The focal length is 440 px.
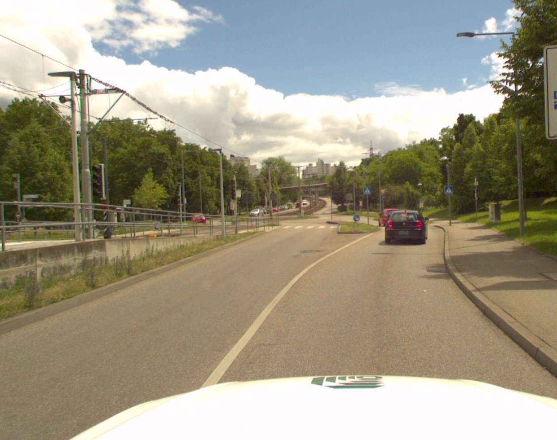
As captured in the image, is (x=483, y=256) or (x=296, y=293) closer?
(x=296, y=293)

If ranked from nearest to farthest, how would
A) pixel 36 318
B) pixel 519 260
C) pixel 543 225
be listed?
pixel 36 318
pixel 519 260
pixel 543 225

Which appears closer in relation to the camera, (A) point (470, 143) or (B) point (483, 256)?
(B) point (483, 256)

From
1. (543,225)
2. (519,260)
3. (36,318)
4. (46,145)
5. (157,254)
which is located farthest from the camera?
(46,145)

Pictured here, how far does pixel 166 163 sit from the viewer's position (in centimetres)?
6688

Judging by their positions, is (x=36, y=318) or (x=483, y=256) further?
(x=483, y=256)

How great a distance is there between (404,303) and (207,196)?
70.5 metres

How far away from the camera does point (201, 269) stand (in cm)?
1194

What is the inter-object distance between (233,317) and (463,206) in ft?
131

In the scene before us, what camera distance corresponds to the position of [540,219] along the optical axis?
23535 millimetres

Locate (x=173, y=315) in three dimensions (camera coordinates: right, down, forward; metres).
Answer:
(-1.53, 1.43, 6.94)

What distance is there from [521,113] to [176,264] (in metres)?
11.1

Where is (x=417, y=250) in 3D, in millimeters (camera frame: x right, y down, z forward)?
(4987, 1084, 14898)

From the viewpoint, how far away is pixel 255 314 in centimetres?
671

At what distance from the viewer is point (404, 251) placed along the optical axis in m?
14.9

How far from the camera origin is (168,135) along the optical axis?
7816 cm

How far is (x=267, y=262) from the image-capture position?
12.9m

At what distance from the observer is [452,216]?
4231 centimetres

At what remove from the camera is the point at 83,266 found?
10436mm

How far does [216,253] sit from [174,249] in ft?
4.81

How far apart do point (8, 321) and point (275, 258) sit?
8238 mm

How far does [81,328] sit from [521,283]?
23.3 ft

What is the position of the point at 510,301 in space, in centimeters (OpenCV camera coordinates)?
(347, 121, 611)
